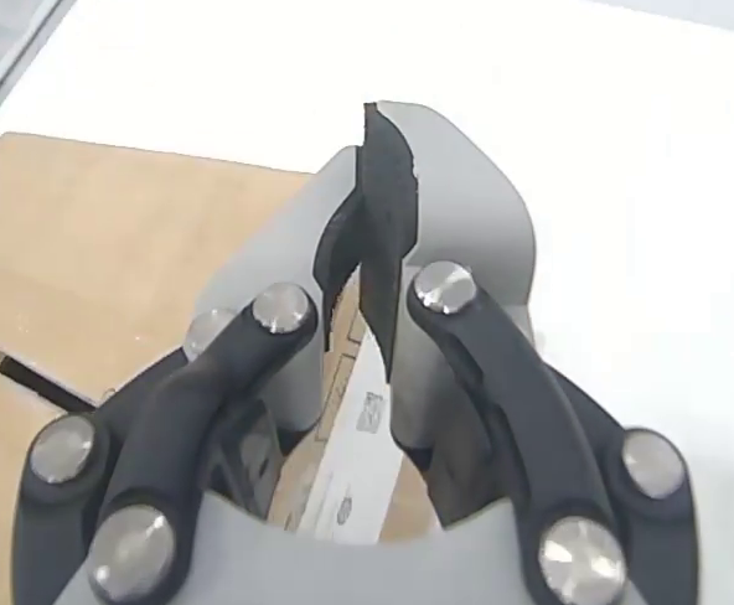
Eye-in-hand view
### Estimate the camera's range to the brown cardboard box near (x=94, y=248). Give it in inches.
about 11.8 in

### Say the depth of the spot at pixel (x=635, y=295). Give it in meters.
about 0.332 m

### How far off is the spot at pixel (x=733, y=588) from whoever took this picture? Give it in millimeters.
about 292 mm

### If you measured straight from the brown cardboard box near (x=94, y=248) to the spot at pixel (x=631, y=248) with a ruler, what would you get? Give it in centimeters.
about 28.8 cm

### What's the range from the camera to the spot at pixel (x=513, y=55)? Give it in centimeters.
about 39.6 cm

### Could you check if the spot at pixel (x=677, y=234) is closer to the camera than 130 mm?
no

